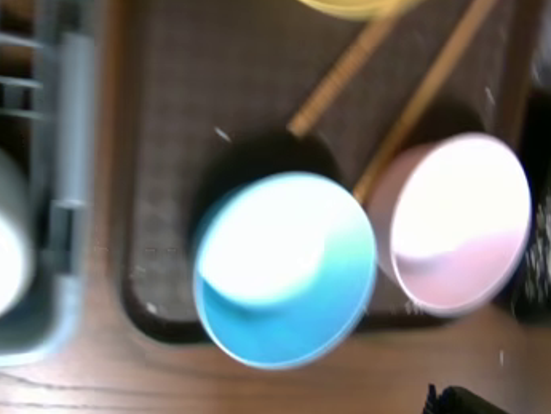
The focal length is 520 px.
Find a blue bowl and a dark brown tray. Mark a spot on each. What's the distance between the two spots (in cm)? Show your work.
Blue bowl: pixel (277, 334), depth ≈ 34.3 cm
Dark brown tray: pixel (230, 55), depth ≈ 31.3 cm
Difference in the image plane ≈ 17.8 cm
Depth difference = 34.3 - 31.3 = 3.0 cm
Straight-line distance = √(difference in the image plane² + depth difference²) = √(17.8² + 3.0²) = 18.1 cm
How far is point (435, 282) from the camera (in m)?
0.383
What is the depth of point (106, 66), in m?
0.290
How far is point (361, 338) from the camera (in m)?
0.401
